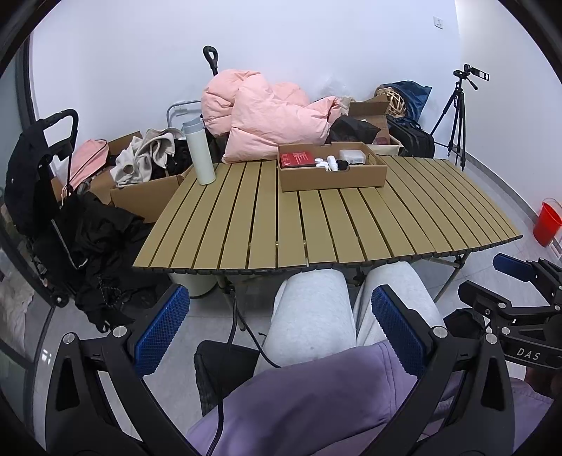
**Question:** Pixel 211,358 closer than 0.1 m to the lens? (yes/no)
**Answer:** No

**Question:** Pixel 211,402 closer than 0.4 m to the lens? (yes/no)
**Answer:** Yes

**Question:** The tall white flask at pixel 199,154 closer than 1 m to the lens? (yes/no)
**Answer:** Yes

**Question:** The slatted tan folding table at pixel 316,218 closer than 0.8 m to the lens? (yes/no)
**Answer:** Yes

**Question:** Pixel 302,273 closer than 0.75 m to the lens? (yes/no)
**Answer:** Yes

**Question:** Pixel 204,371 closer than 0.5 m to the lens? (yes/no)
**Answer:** Yes

